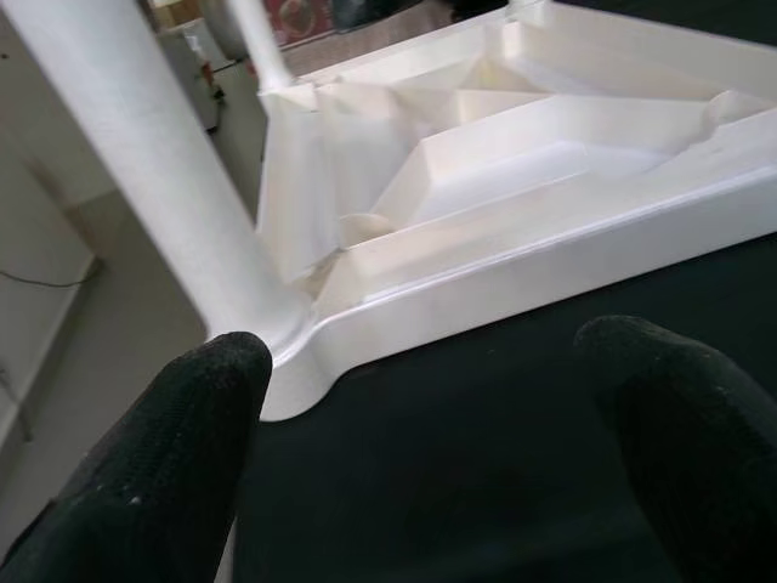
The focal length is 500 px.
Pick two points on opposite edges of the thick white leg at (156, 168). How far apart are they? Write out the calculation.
Actual size ≈ 3.4 cm
Edges: (123, 190), (206, 137)
Size in pixels = √((206 − 123)² + (190 − 137)²) = 98 px
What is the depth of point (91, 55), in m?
0.148
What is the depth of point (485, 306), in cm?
24.8
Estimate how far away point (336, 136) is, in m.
0.479
